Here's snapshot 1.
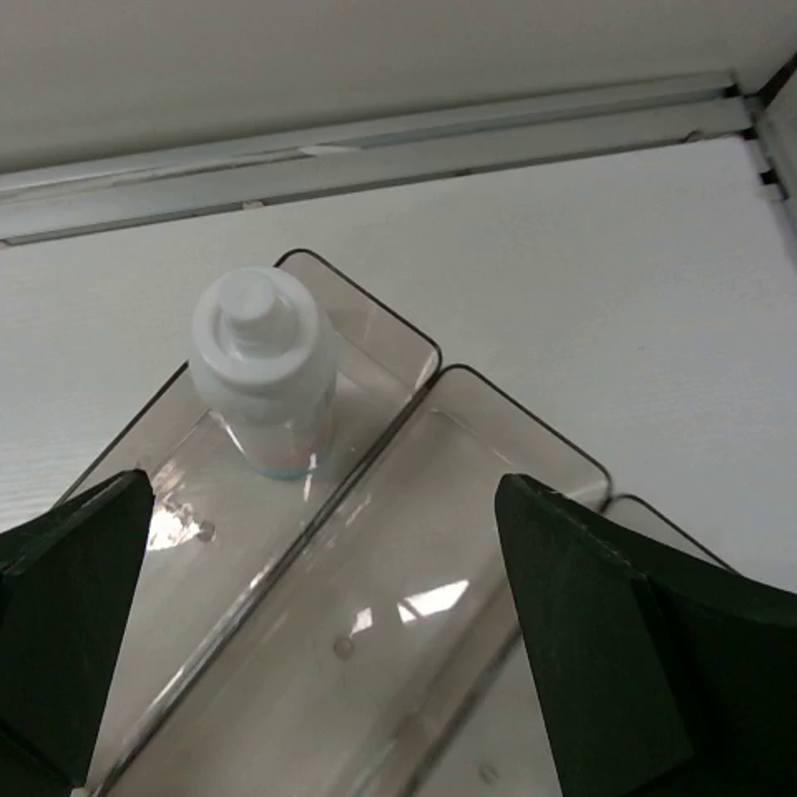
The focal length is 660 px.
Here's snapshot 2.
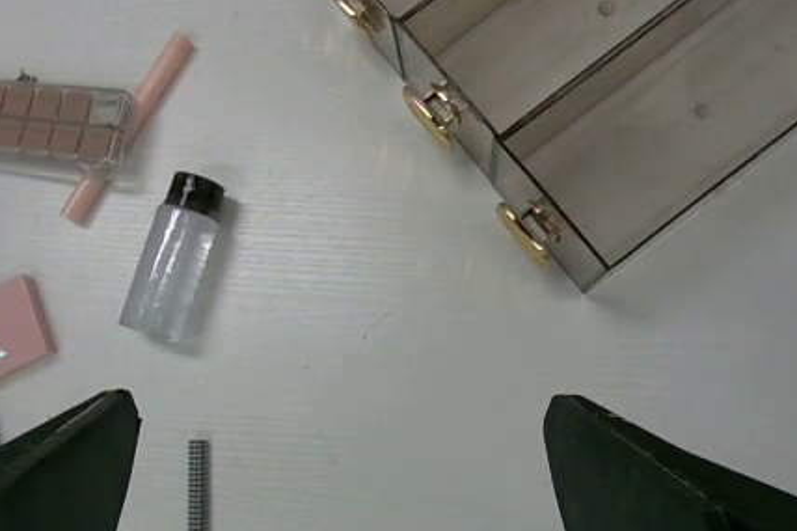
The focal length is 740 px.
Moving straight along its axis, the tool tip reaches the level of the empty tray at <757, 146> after 23.0 cm.
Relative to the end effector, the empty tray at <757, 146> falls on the right.
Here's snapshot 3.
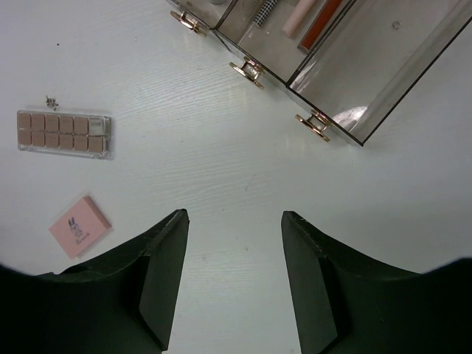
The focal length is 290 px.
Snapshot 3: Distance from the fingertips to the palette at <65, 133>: 29.9 cm.
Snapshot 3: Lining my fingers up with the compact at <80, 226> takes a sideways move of 19.6 cm left.
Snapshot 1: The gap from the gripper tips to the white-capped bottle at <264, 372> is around 3.5 cm.
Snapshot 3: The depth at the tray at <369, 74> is 27.9 cm.
